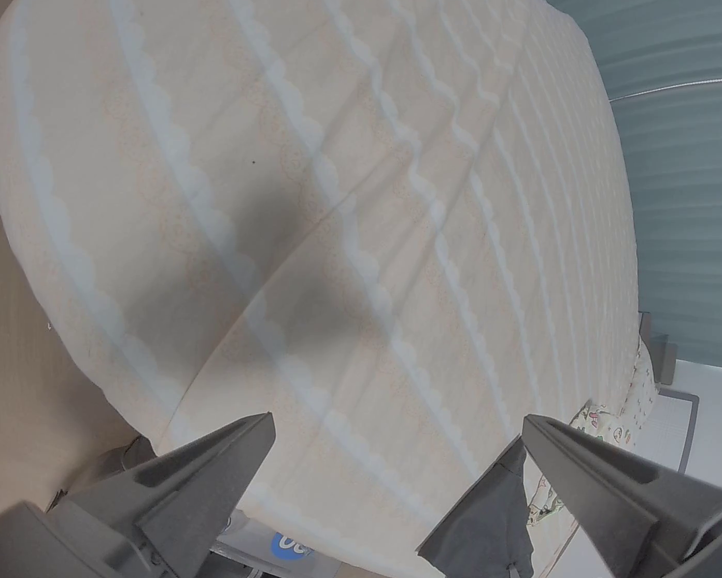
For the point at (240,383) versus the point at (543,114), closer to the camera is the point at (240,383).
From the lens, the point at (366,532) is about 200 mm away.
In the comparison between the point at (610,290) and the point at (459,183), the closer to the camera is the point at (459,183).
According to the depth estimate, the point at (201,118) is 125 mm from the camera.
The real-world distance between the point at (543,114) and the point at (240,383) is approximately 507 mm.
